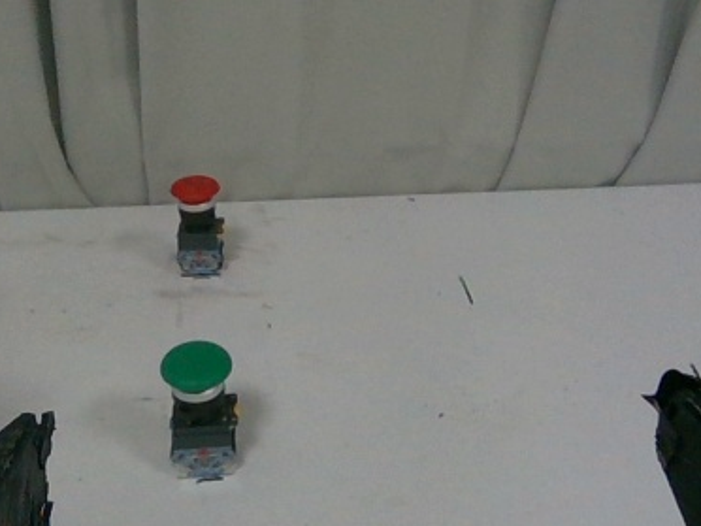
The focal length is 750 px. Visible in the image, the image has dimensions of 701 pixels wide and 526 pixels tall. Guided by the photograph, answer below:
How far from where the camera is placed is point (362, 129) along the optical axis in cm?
67.3

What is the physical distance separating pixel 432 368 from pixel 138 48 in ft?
1.121

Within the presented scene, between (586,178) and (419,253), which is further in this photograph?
(586,178)

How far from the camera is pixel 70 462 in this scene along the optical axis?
0.430 meters

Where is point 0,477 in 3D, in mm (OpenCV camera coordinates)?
(-39, 24, 80)

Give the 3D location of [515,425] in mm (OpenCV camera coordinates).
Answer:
(100, 99, 475)

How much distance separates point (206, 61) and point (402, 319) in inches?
10.40

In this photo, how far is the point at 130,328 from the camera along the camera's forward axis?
53.9 centimetres

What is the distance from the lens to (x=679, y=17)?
0.647 meters

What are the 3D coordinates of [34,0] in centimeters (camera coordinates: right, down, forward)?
(-24.8, -20.6, 56.0)

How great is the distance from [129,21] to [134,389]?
29.5 cm

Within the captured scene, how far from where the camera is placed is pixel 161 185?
2.247 feet

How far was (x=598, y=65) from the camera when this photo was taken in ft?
2.143

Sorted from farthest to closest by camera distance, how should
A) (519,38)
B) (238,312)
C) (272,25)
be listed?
(519,38) → (272,25) → (238,312)

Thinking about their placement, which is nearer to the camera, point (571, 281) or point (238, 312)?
point (238, 312)

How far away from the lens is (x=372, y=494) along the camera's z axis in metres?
0.423

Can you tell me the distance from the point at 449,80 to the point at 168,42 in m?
0.238

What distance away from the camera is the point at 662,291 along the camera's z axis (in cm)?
60.8

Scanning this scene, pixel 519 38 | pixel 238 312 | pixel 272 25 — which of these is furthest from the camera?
pixel 519 38

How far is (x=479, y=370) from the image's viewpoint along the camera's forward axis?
0.517 metres

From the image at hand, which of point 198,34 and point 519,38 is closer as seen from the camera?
point 198,34

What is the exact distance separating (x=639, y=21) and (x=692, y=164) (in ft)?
0.577

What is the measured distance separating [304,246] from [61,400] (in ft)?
0.825
